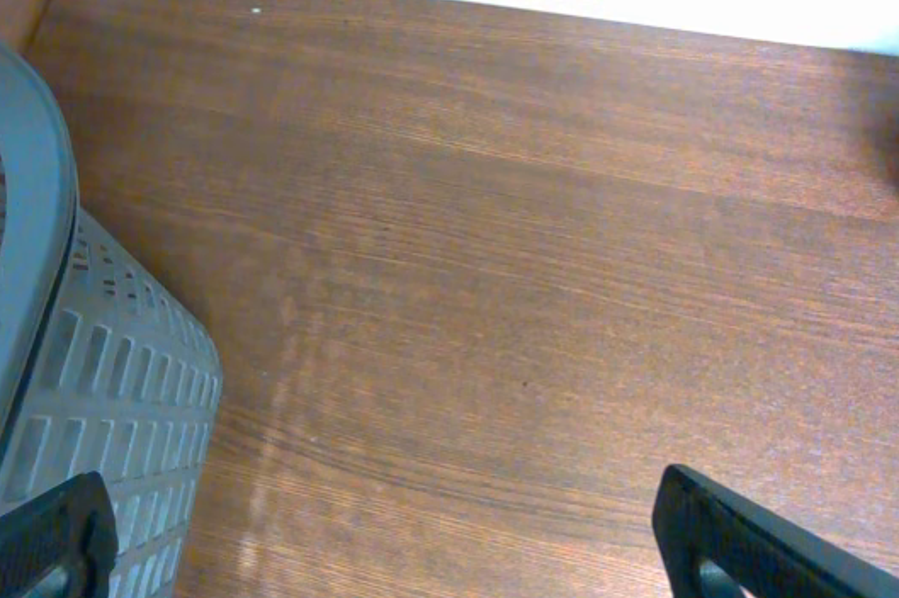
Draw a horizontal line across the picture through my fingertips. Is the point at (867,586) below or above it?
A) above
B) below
B) below

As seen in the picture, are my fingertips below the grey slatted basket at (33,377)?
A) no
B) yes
B) yes

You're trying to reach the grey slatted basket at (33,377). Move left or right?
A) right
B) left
B) left

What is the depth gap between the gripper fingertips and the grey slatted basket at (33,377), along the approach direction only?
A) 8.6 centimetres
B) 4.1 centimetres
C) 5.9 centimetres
C) 5.9 centimetres

